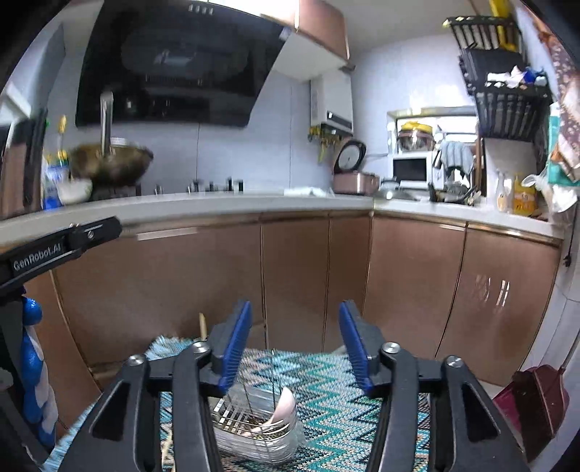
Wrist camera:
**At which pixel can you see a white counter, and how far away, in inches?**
x=218, y=203, 20.0 inches

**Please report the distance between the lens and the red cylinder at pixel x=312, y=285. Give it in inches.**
I can't answer that: there isn't a red cylinder in the photo.

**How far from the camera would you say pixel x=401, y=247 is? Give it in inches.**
35.5 inches.

